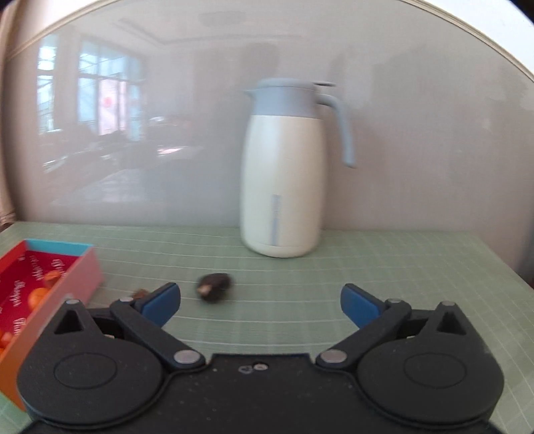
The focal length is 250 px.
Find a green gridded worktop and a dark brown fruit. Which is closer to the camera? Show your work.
Green gridded worktop: pixel (401, 267), depth ≈ 34.0 cm
Dark brown fruit: pixel (214, 286), depth ≈ 25.9 cm
Compare the depths: 25.9 < 34.0
Answer: dark brown fruit
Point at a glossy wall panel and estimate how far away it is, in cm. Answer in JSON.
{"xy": [167, 150], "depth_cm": 42.6}
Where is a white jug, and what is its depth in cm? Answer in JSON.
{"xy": [284, 180], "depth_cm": 32.0}
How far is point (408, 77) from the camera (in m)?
0.352
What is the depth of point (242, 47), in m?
0.350
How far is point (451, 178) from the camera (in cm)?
42.4
